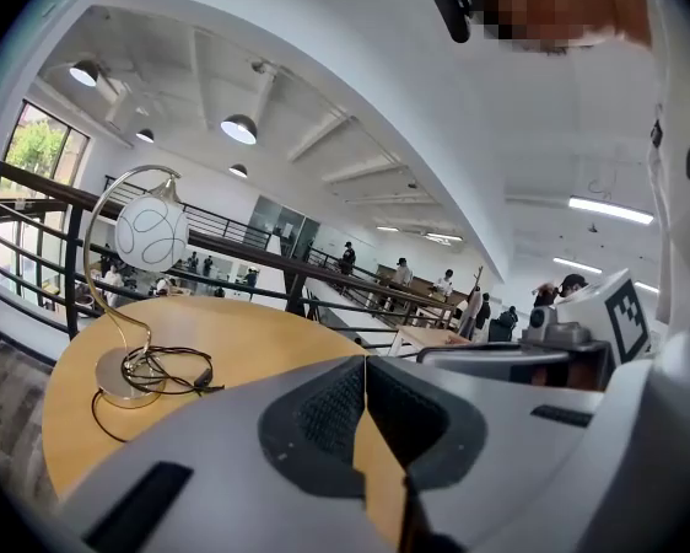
<question>How far into the scene is the spot at pixel 227,267, counting from the camera?
[1] 358 cm [2] 539 cm [3] 809 cm</question>
<answer>[2]</answer>
<question>Distance of the spot at pixel 227,267 relative to the spot at pixel 334,236?
[1] 233 cm [2] 361 cm</question>
<answer>[2]</answer>
<question>How far is the spot at pixel 454,114 from me, looking through this camera?
[1] 141 cm [2] 100 cm [3] 71 cm</question>
<answer>[1]</answer>
<question>please estimate depth for the spot at pixel 370,111
[1] 211 cm [2] 104 cm</question>
<answer>[2]</answer>
<question>Seen from the camera, which is farther off, the spot at pixel 334,236 or the spot at pixel 500,175?
[1] the spot at pixel 334,236 [2] the spot at pixel 500,175</question>
<answer>[1]</answer>
<question>Is the distance from the camera to the spot at pixel 281,119 smaller than the distance from the camera to the spot at pixel 349,226?
[1] No [2] Yes</question>
<answer>[2]</answer>
<question>Determine the distance from the spot at pixel 454,114 to the spot at pixel 500,175.
[1] 175 cm [2] 250 cm [3] 123 cm</question>
<answer>[1]</answer>
